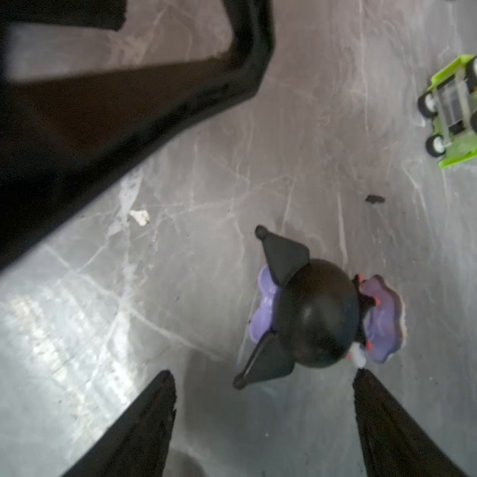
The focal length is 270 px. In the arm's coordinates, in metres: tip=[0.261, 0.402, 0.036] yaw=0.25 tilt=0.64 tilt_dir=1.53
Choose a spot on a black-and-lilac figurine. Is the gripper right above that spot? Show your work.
Black-and-lilac figurine: at (313, 313)
Going straight down, the gripper lands at: (257, 376)
Error right in the image ≈ 0.017 m
Error up in the image ≈ 0.022 m
Image right, in the arm's axes = (cos(yaw), sin(yaw)) = (cos(0.25), sin(0.25)) = (0.969, 0.247)
Image up, in the arm's axes = (-sin(yaw), cos(yaw)) = (-0.247, 0.969)
Move = error right · image right + error up · image up = 0.017 · (0.969, 0.247) + 0.022 · (-0.247, 0.969) = (0.011, 0.026) m
New position = tip + move = (0.261, 0.402) + (0.011, 0.026) = (0.272, 0.428) m
Distance to move = √(0.011² + 0.026²) = 0.028 m
Lined up (within 0.02 m)? 0.028 ≥ 0.02, so no
